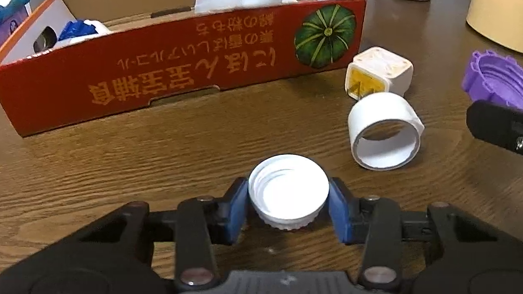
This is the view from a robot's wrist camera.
Q: If the arm carries something sideways from the cream cube at column 375, row 71 to the white cap at column 287, row 186, which direction does it move across the picture, right or left?
A: Left
Q: Suppose the box at column 161, row 50 gets bumped rightward in the photo. Does that move it toward the centre?
A: Yes
Q: After releasing the white cap at column 287, row 186, which way in the camera image should the wrist move to get to the cream cube at column 375, row 71, left or right?
A: Right
